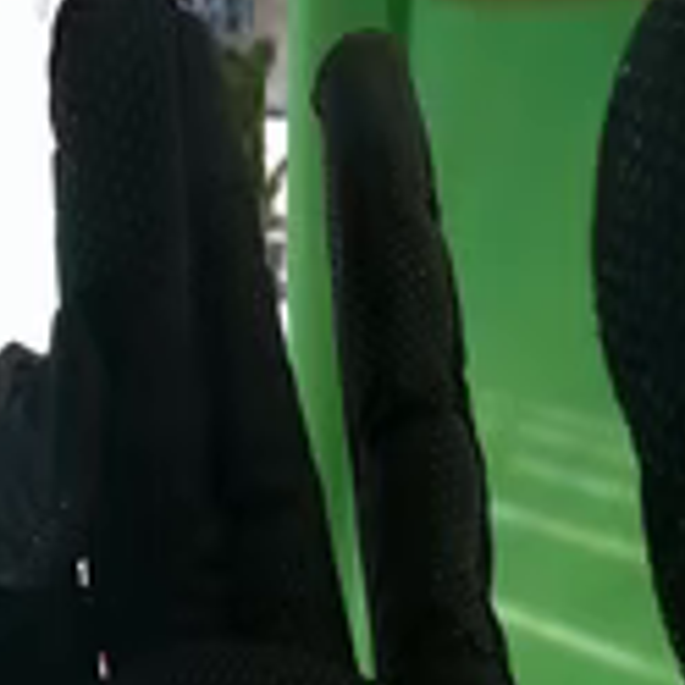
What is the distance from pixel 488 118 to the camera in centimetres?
124.5

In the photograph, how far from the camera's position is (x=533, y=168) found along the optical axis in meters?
1.20

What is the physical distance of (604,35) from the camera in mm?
1137

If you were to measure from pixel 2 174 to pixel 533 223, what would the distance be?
214.7 cm

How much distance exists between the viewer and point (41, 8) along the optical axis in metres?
2.38

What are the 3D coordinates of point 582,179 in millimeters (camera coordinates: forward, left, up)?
(1157, -412, 159)

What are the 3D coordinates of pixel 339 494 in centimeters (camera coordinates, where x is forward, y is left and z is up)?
(130.1, 1.1, -17.8)

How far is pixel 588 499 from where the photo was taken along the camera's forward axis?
3.740 feet

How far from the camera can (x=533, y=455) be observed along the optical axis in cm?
119.4

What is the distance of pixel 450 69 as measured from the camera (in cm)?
128.5

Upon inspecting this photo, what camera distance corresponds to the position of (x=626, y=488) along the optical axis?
43.62 inches

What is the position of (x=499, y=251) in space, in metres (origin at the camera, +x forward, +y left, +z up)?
(1.233, -0.291, 0.096)

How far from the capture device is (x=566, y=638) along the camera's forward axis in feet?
3.73
